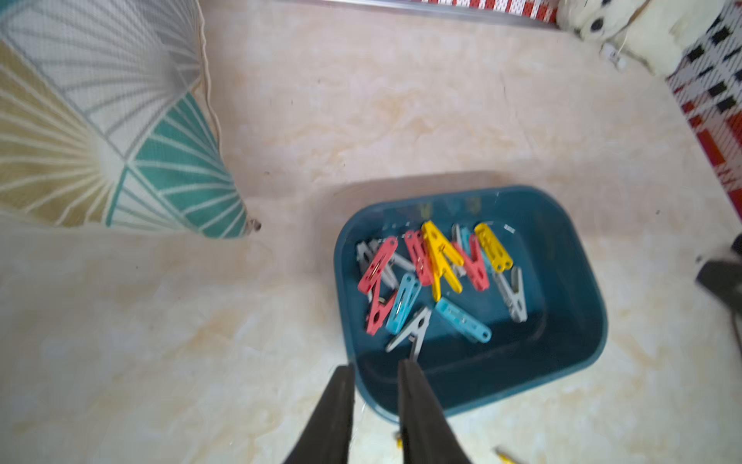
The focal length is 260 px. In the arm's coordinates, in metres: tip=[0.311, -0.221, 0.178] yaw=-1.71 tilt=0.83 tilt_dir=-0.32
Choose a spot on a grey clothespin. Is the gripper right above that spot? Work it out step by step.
Grey clothespin: at (414, 331)
Going straight down, the gripper lands at: (347, 352)
Gap right in the image ≈ 0.070 m
Gap up in the image ≈ 0.013 m
Image right, in the arm's axes = (cos(yaw), sin(yaw)) = (cos(-1.71), sin(-1.71)) = (-0.139, -0.990)
Image up, in the arm's axes = (-sin(yaw), cos(yaw)) = (0.990, -0.139)
Move = gap right × image right + gap up × image up = 0.070 × (-0.139, -0.990) + 0.013 × (0.990, -0.139) = (0.003, -0.071) m
New position = tip + move = (0.311, -0.221) + (0.003, -0.071) = (0.314, -0.292) m
Distance to move = √(0.003² + (-0.071)²) = 0.071 m
Lined up (within 0.02 m)? 0.071 ≥ 0.02, so no
